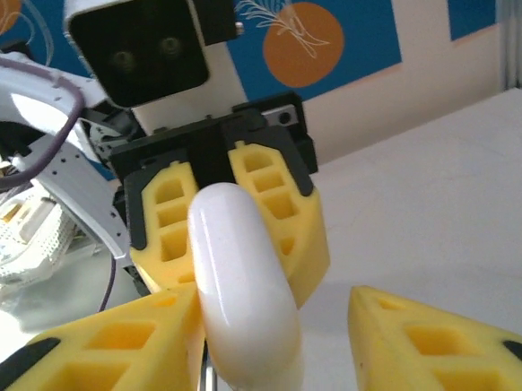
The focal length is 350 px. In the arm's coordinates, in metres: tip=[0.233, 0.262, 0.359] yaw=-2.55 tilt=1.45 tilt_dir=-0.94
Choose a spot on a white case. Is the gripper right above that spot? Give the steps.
White case: pixel (240, 274)
Going straight down, the gripper lands at: (279, 302)
Offset right in the picture ≈ -0.003 m
Offset up in the picture ≈ -0.004 m
Picture right, in the arm's axes = (cos(yaw), sin(yaw)) = (cos(-2.55), sin(-2.55)) = (-0.830, -0.558)
Picture up, in the arm's axes = (-sin(yaw), cos(yaw)) = (0.558, -0.830)
Move = offset right × picture right + offset up × picture up = -0.003 × (-0.830, -0.558) + (-0.004) × (0.558, -0.830) = (0.000, 0.005) m
Target = tip + move = (0.233, 0.262) + (0.000, 0.005) = (0.233, 0.267) m
Length of the move = √(0.000² + 0.005²) = 0.005 m
Lined up (within 0.02 m)? 0.005 < 0.02, so yes
